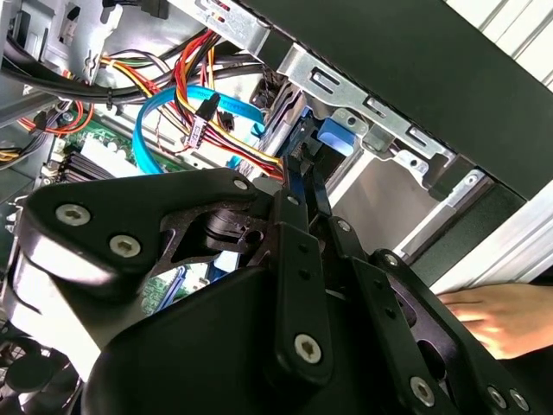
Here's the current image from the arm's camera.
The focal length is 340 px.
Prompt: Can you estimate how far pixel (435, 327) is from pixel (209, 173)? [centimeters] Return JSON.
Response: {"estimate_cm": 8.3}

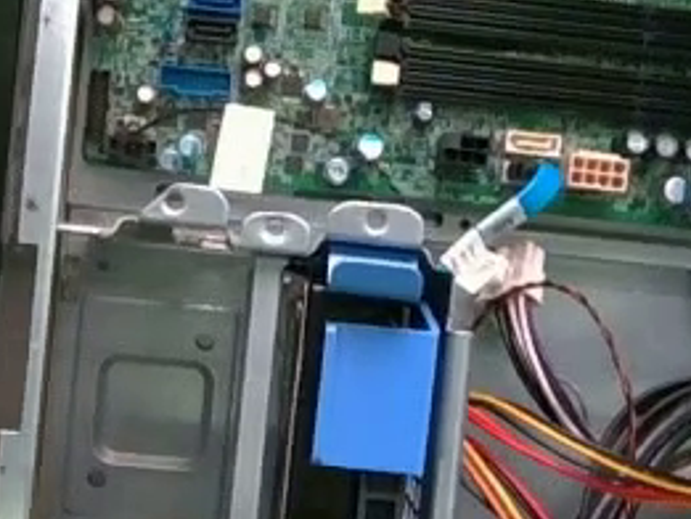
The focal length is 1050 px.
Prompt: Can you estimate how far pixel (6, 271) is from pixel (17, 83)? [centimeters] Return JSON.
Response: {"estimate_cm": 3.1}

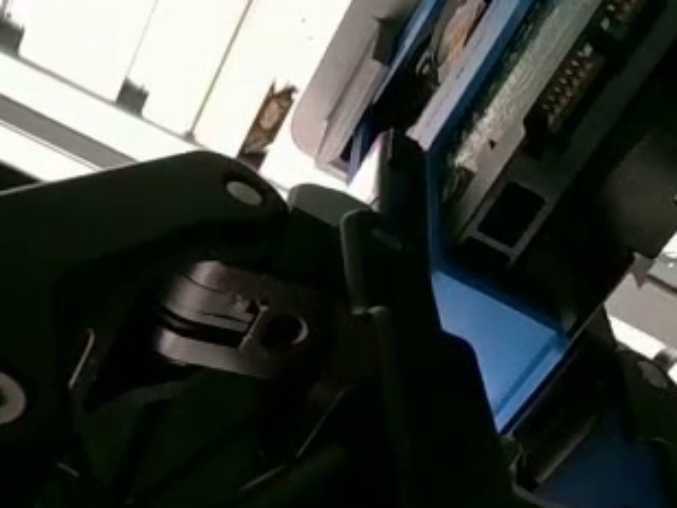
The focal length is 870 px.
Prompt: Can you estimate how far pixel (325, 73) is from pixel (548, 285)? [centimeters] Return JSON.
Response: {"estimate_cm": 14.1}

